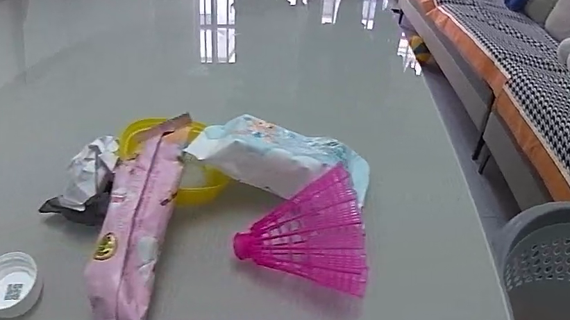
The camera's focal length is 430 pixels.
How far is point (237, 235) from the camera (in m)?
0.217
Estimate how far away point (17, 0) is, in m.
0.702
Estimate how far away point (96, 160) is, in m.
0.223
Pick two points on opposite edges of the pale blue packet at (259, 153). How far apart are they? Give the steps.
True size ≈ 11.0 cm
Opposite edges: (197, 136), (368, 185)
Apparent size = sqrt((368 - 197)^2 + (185 - 136)^2) = 178 px
